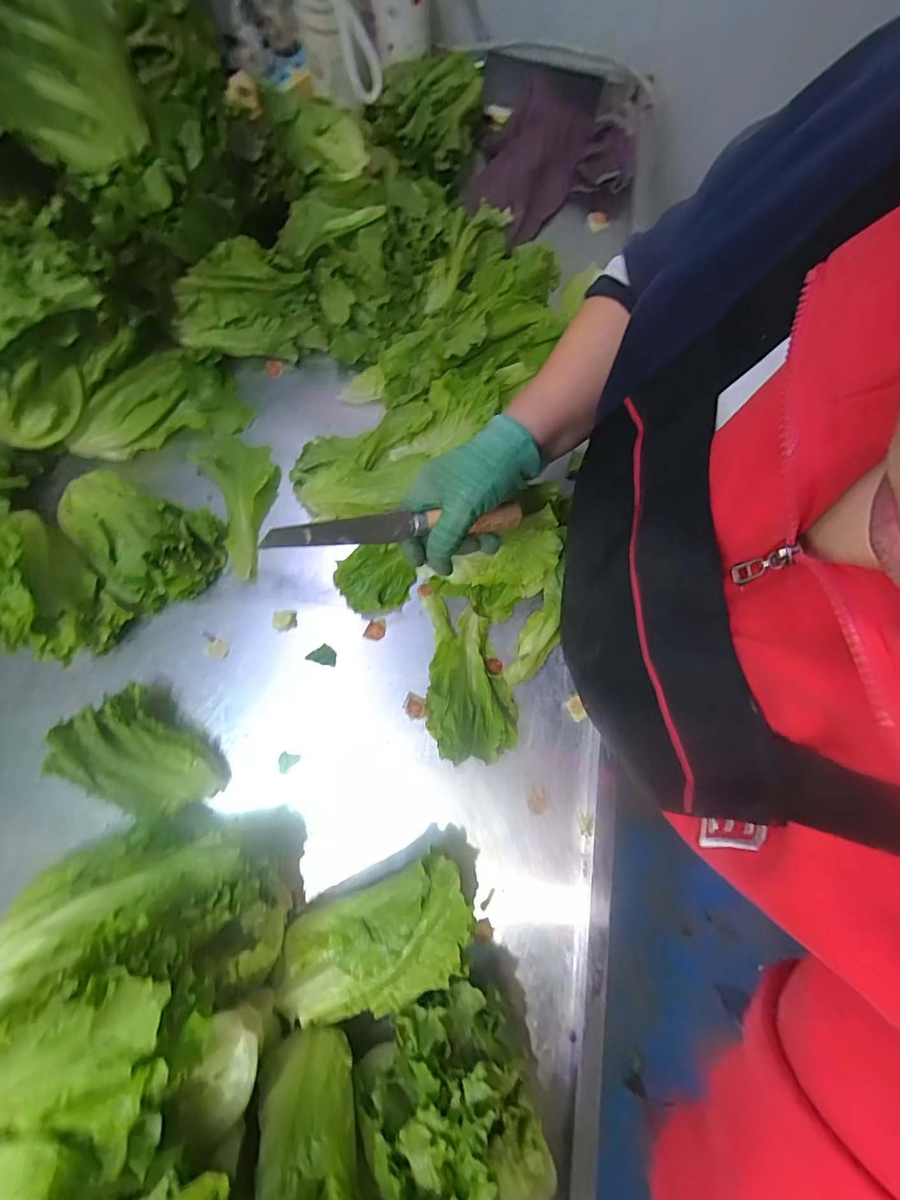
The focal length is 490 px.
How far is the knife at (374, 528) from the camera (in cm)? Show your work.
Edges: (262, 538), (522, 516)
Physical size parallel to the image plane ≈ 20.1 cm
Size in the image = √((522 - 262)² + (538 - 516)²) = 261 px
Distance from the camera = focal length · physical size / size in the image = 490 · 20.1 / 261 = 37.7 cm
